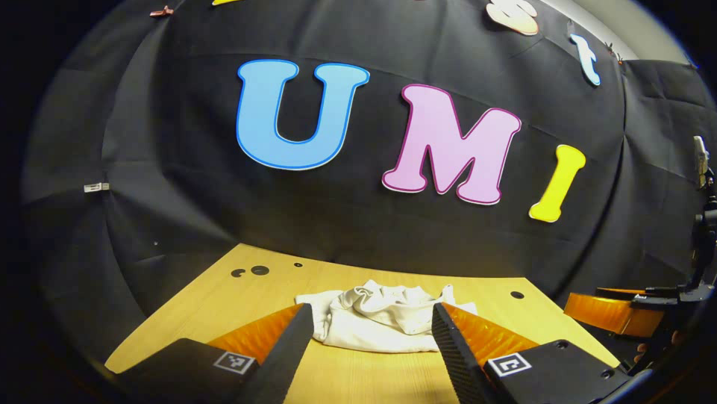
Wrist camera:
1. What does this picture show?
It shows a gripper's view of a rumpled white cloth on a wooden table in front of a black backdrop with colourful letters.
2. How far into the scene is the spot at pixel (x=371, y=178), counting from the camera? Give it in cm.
59.3
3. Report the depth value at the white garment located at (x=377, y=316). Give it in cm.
50.4
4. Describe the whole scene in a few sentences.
A crumpled white cloth lies on a light wooden table, with the black and orange jaws of a gripper reaching in from the bottom of the view. Behind the table hangs a black sheet decorated with colourful letters, including a blue U, a pink M and a yellow I. Part of another gripper-like device with an orange tip can be seen at the right.
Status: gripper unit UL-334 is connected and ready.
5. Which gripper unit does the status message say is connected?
The status message says unit UL-334 is connected.
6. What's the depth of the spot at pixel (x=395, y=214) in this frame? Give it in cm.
63.5
